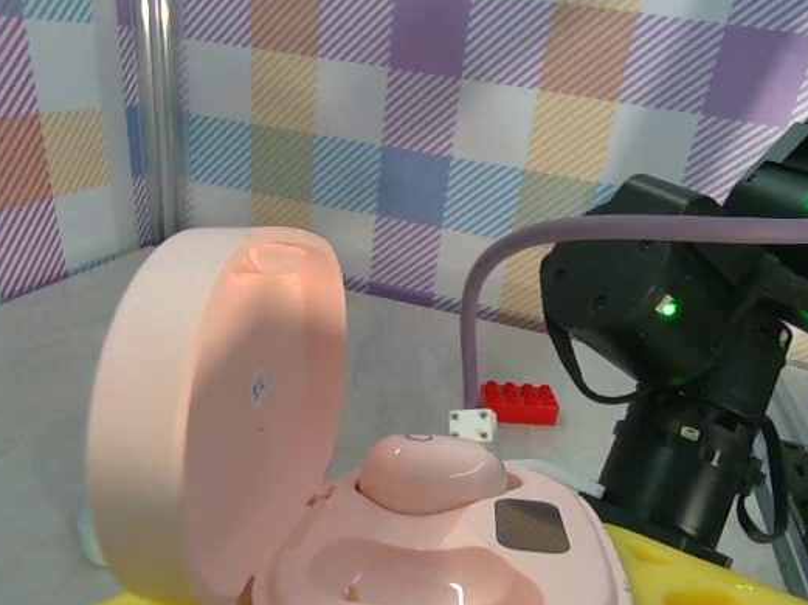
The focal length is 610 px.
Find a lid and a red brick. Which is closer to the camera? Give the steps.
Lid: at (210, 413), depth ≈ 6.1 cm
Red brick: at (520, 402), depth ≈ 51.7 cm
Comparison: 6.1 < 51.7
Closer: lid
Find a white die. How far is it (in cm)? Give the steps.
Pixel: (472, 422)
Edges: (448, 425), (497, 425)
Apparent size = 497 - 448 = 49 px
Physical size ≈ 2.2 cm
Distance from the camera = focal length * physical size / apparent size = 610 * 2.2 / 49 = 27.4 cm
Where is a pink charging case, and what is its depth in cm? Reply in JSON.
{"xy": [450, 599], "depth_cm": 6.1}
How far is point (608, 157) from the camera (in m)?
0.69
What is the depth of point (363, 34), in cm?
69.7
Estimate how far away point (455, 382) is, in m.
0.57
